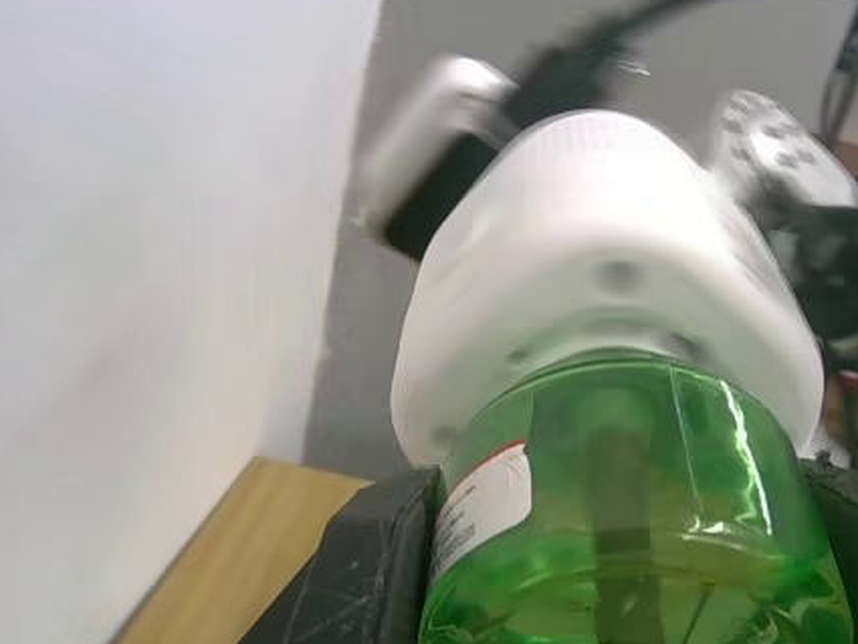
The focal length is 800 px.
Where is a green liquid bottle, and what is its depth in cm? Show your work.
Location: (636, 614)
Endpoints: (433, 564), (832, 564)
Size in pixels = 832 - 433 = 399 px
True size: about 3.6 cm
Depth = focal length * true size / size in pixels = 800 * 3.6 / 399 = 7.2 cm
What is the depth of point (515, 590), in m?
0.068
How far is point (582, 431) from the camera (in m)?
0.076
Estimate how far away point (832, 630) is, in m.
0.071
